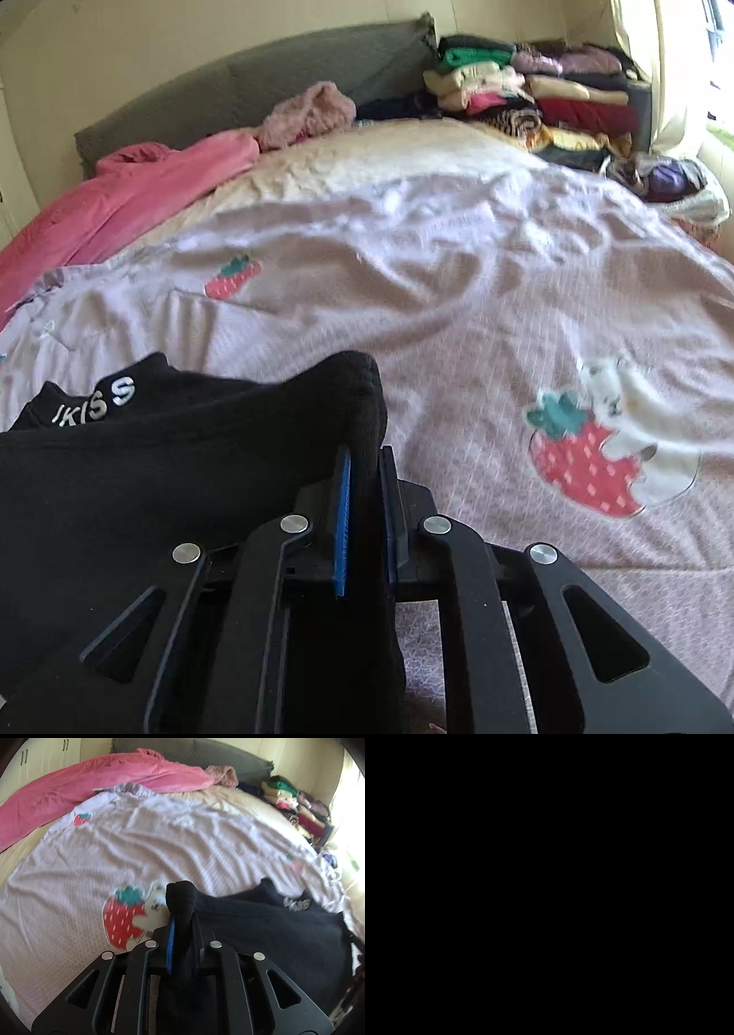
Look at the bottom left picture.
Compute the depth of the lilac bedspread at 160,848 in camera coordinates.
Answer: Approx. 8.2 in.
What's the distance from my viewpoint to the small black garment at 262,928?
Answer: Approx. 5.1 in.
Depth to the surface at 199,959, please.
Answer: Approx. 2.7 in.
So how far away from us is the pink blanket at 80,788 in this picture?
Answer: Approx. 12.7 in.
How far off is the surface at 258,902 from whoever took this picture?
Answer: Approx. 6.4 in.
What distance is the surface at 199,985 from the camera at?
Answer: Approx. 3.6 in.
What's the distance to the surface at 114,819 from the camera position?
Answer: Approx. 10.4 in.
